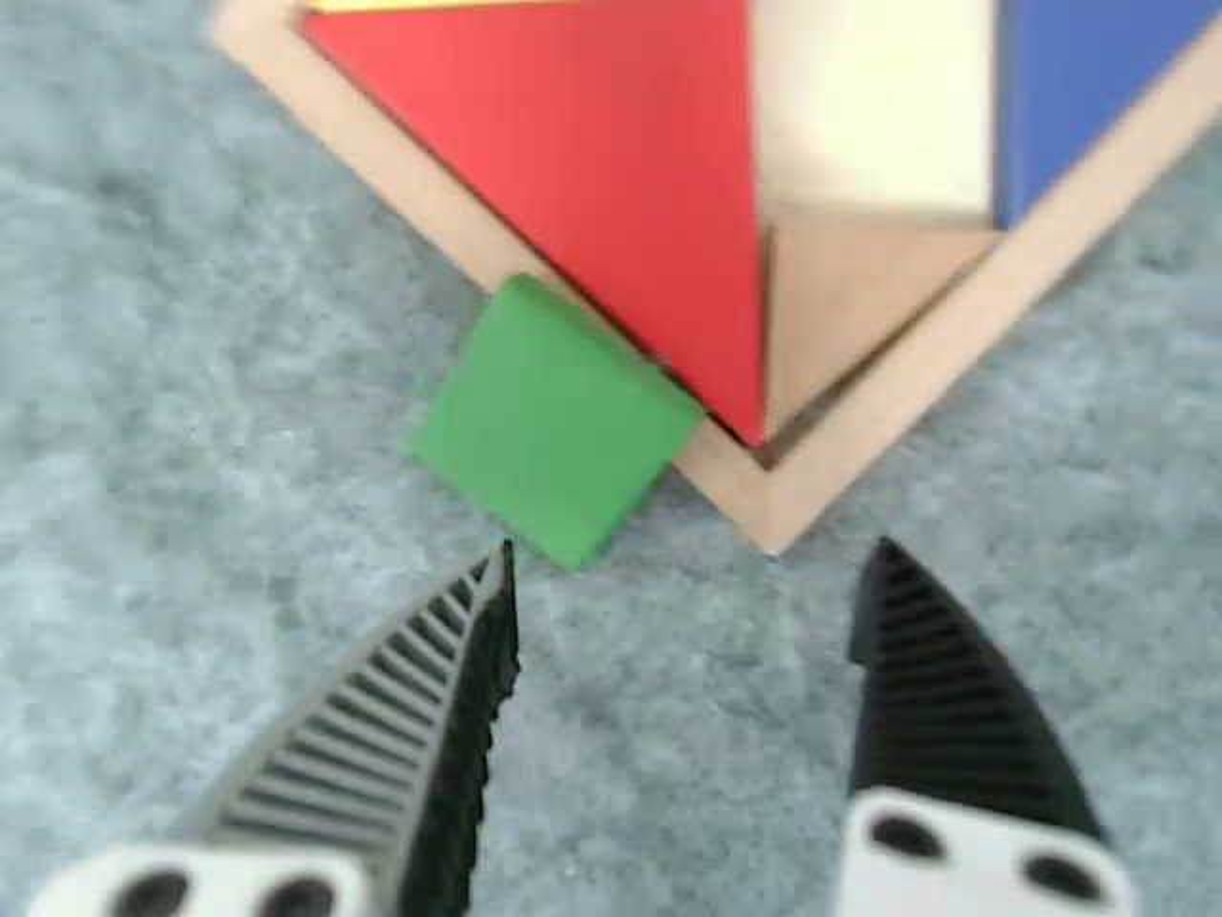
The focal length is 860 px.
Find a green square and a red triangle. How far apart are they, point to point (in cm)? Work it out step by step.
Green square: pixel (556, 419), depth ≈ 12.9 cm
Red triangle: pixel (592, 153), depth ≈ 12.5 cm
Offset in the image plane ≈ 3.8 cm
Depth offset = 12.9 − 12.5 = 0.4 cm
Distance = √(offset in the image plane² + depth offset²) = √(3.8² + 0.4²) = 3.8 cm
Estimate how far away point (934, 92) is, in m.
0.123
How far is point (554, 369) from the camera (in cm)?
12.7
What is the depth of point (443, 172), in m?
0.129
